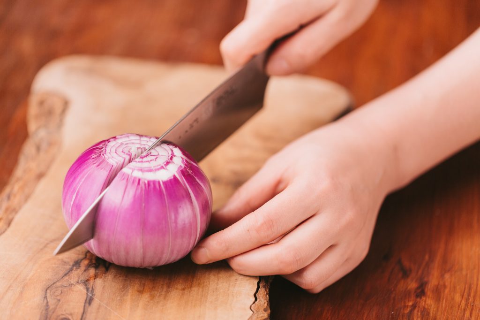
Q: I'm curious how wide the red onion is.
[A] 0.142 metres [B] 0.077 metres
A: [B] 0.077 metres
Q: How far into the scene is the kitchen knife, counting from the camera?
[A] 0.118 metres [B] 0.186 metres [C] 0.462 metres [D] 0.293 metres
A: [C] 0.462 metres
